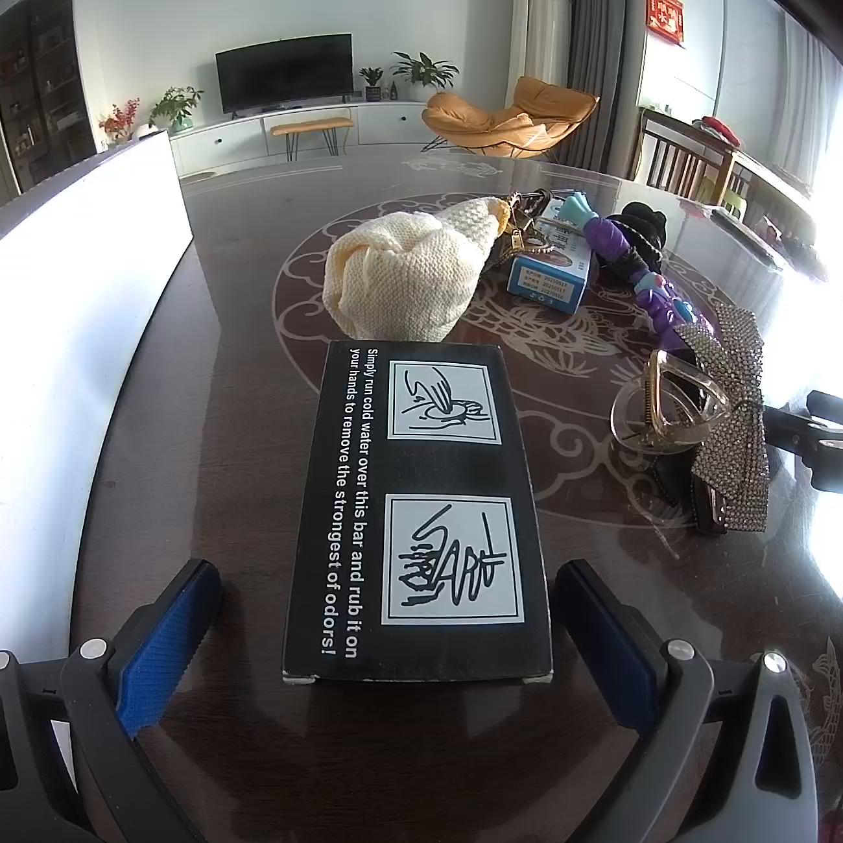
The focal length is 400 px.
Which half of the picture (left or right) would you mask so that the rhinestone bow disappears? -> right
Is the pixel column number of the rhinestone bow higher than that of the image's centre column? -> yes
